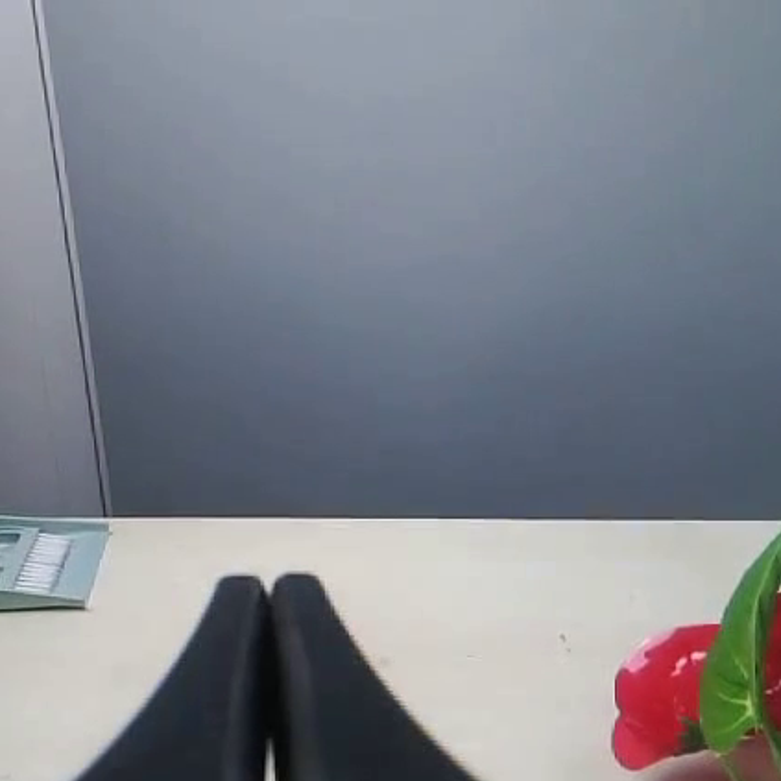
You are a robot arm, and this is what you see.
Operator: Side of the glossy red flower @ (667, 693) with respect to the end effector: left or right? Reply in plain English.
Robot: From the hand's current position, the glossy red flower @ (667, 693) is to the right.
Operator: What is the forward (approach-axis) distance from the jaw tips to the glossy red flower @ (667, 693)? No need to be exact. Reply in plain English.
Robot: The glossy red flower @ (667, 693) lies ahead of the gripper tips, along the gripper axis, by 0.22m.
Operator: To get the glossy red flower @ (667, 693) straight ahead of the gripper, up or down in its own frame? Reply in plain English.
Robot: In the gripper's own frame, pointing straight at the glossy red flower @ (667, 693) requires the gripper to move down.
